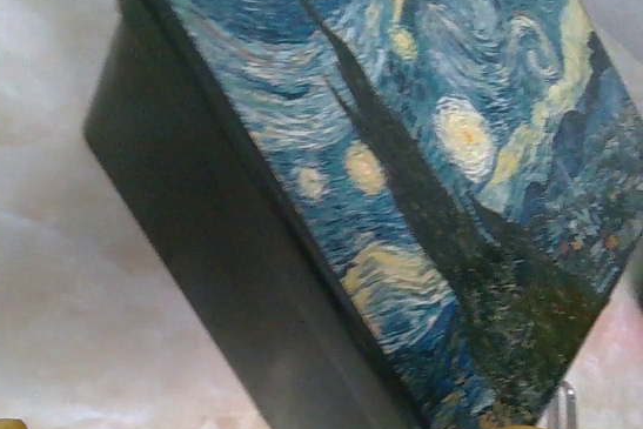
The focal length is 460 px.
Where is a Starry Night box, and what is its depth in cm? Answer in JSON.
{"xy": [382, 186], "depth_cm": 13.5}
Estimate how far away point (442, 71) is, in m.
0.162
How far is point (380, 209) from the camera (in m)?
0.133
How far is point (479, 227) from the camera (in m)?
0.154
